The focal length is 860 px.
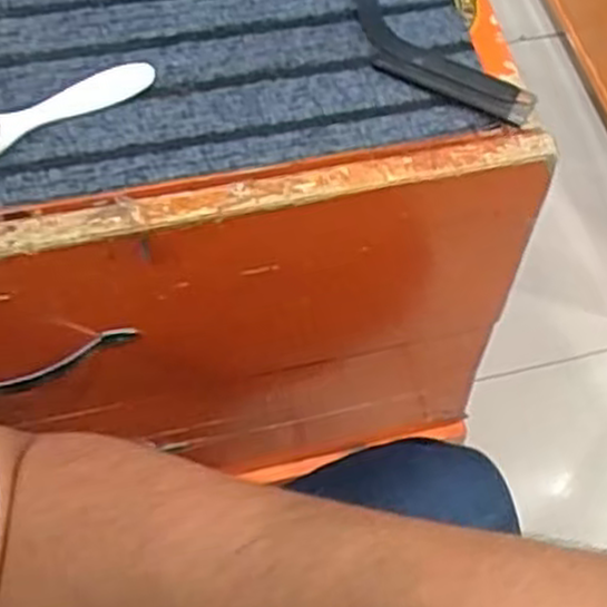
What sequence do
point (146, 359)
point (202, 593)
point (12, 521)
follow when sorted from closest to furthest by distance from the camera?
point (202, 593)
point (12, 521)
point (146, 359)

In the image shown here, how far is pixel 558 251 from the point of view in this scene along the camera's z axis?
132.7cm

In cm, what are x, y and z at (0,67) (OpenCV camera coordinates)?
(-15.6, -12.4, 45.5)

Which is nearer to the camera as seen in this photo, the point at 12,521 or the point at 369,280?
the point at 12,521

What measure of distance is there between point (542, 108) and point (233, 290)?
1070 mm

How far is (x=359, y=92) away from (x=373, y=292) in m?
0.133

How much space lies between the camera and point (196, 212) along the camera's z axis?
16.38 inches

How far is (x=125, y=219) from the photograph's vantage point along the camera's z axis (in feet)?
1.351

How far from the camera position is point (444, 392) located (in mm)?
704

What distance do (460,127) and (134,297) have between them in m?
0.194

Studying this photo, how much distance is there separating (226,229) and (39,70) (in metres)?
0.134

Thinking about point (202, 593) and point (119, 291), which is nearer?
point (202, 593)

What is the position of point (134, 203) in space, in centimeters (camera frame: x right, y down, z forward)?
(-8.0, -4.9, 41.7)

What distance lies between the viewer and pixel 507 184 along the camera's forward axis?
437 millimetres

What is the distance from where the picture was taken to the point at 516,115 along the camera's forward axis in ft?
1.391

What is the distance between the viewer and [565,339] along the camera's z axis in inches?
48.36

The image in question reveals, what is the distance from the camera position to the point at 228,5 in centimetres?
47.3

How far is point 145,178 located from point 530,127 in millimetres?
197

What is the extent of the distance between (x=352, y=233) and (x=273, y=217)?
5.2cm

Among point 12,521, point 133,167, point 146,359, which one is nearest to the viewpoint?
point 12,521

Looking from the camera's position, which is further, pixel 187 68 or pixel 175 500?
pixel 187 68

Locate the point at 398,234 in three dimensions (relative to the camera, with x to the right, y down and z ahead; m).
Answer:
(0.052, -0.039, 0.468)

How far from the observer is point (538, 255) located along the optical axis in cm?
130.9
